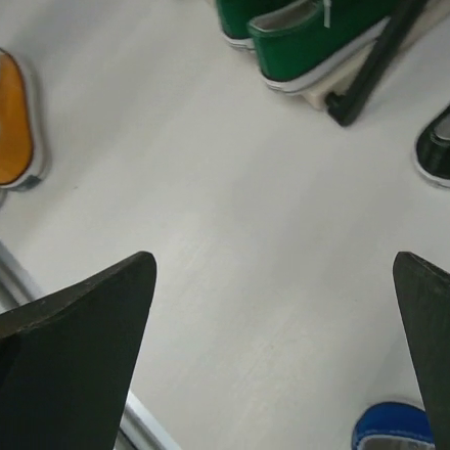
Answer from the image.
In the camera's view, would moving the gripper a little to the left bring it sideways nearer to the blue shoe?
[A] yes [B] no
Answer:
[B]
Taking x to grow rightward, would the offset dx = x_centre - x_object for the blue shoe be negative or positive?
[A] positive [B] negative
Answer:
[B]
